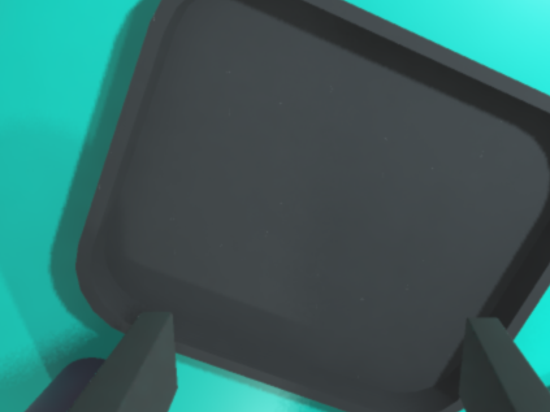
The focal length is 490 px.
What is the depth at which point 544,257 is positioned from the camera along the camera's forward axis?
23.8 centimetres

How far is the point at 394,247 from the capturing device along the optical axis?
25.5 centimetres

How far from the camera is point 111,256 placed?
267mm

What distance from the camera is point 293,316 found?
275 millimetres

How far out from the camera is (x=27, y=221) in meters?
0.27

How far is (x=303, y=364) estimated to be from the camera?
0.28 m

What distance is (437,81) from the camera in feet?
0.72

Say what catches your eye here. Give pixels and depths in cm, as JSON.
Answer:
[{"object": "tray", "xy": [329, 195], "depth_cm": 24.6}]

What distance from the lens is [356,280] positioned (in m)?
0.26
